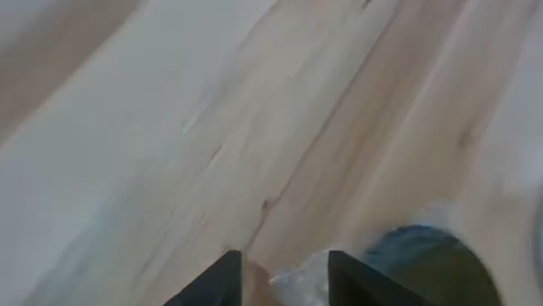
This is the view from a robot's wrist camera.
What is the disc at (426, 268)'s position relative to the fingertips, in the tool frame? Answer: Right by 6.6 cm, down by 2.9 cm, forward by 4.9 cm
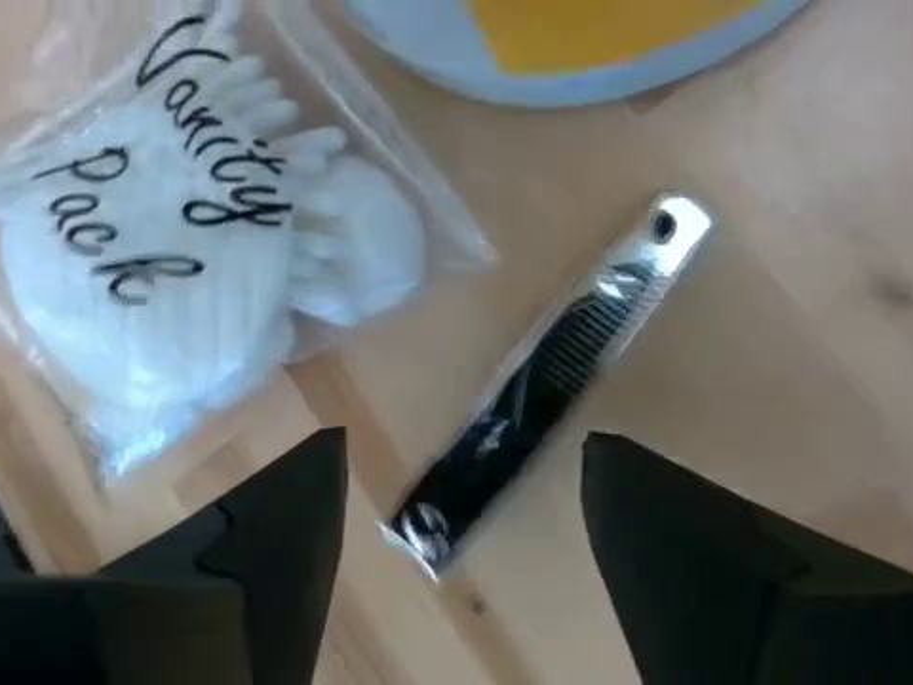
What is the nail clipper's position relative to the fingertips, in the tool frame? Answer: Right by 1.6 cm, up by 0.8 cm, forward by 1.1 cm
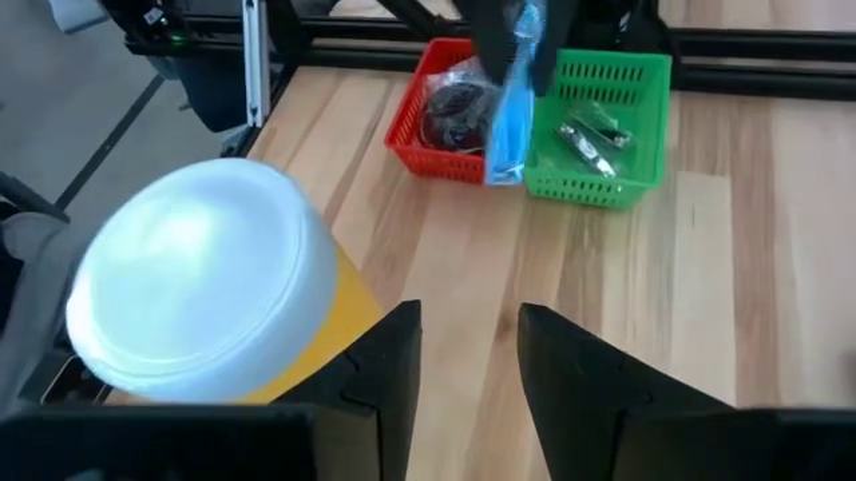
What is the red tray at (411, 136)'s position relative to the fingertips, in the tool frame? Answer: Left by 2.8 cm, up by 0.1 cm, forward by 35.0 cm
